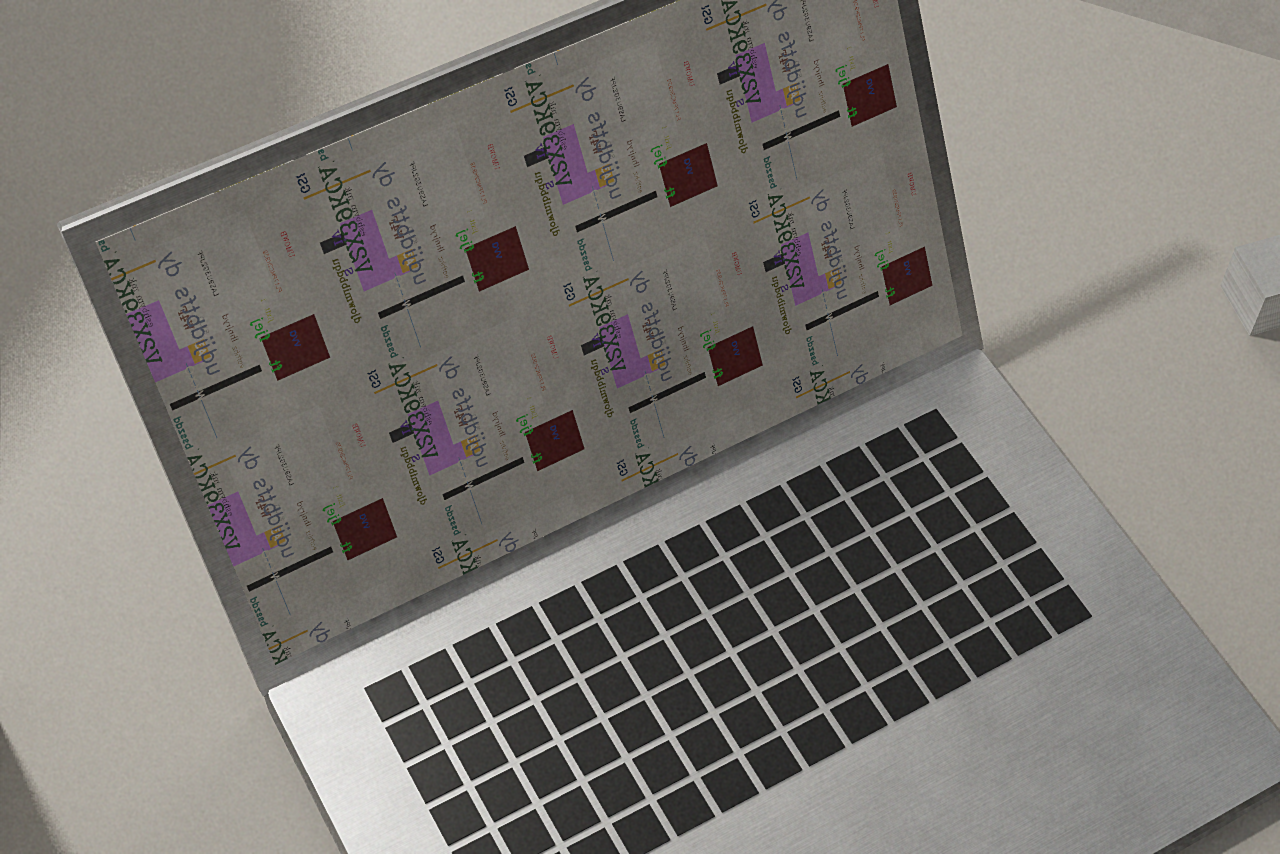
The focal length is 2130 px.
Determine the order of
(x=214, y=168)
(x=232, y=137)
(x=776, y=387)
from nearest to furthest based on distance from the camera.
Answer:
(x=214, y=168) → (x=776, y=387) → (x=232, y=137)

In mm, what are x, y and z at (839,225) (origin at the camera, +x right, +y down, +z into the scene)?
(80, -80, 848)

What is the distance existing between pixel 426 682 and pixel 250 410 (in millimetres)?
130

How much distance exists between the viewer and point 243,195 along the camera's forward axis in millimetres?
737

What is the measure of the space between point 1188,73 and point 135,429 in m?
0.511

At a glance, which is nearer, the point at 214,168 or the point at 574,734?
the point at 214,168

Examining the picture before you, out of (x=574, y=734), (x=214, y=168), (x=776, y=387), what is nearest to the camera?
(x=214, y=168)

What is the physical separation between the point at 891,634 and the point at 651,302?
0.160m

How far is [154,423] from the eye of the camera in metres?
0.756

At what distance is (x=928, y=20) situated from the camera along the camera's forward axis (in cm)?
102.0

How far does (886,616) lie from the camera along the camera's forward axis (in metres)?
0.834

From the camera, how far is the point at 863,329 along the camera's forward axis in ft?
2.865

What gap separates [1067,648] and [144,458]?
38.6 cm

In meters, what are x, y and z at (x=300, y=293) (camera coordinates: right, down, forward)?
(-0.121, -0.048, 0.761)

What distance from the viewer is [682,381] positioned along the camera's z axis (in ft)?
2.772

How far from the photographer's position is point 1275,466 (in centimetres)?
88.5

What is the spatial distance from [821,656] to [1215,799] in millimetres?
156

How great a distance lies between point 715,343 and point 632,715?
0.495ft

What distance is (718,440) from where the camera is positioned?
33.99 inches

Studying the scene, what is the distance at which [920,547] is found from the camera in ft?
2.790

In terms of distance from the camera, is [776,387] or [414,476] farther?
[776,387]

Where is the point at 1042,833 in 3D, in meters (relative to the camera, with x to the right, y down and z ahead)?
(0.149, 0.150, 0.787)
